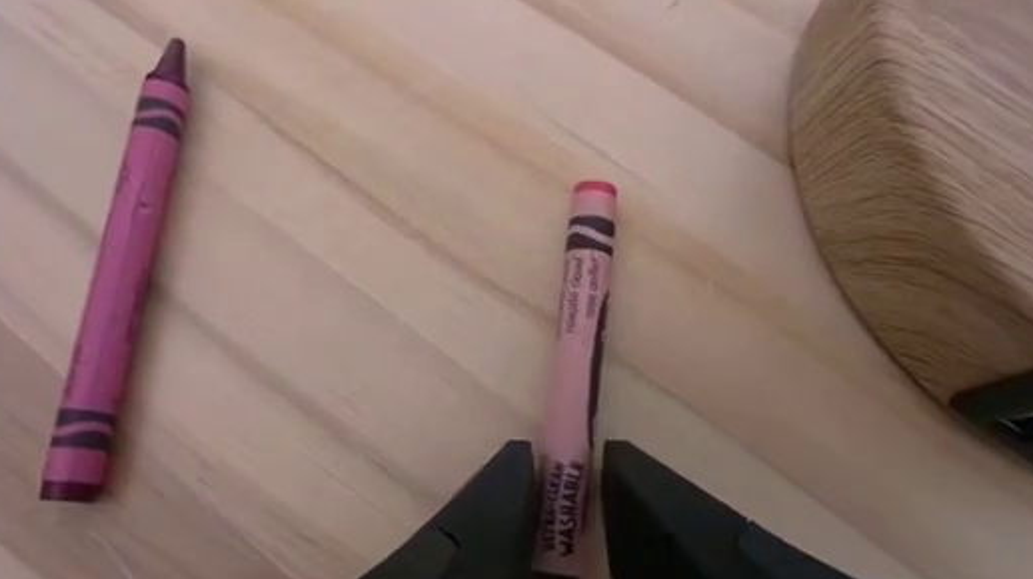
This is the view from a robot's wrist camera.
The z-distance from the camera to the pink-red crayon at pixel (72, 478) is 10.2 cm.
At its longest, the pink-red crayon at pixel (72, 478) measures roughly 8.6 cm.
